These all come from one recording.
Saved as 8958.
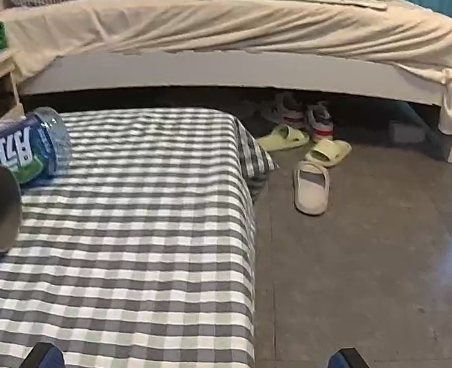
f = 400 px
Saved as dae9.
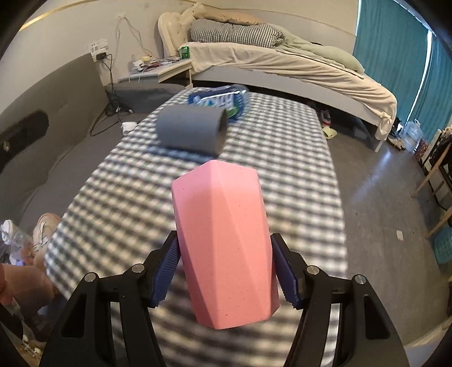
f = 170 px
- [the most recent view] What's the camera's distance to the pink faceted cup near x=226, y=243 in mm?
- 85 mm
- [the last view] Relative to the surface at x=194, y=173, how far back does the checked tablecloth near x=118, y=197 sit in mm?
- 100 mm
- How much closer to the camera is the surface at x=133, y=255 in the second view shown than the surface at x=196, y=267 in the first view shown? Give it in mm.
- 120 mm
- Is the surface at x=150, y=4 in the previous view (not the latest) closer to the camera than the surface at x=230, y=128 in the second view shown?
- No
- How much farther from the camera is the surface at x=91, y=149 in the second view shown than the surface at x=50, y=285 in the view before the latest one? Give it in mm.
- 348 mm
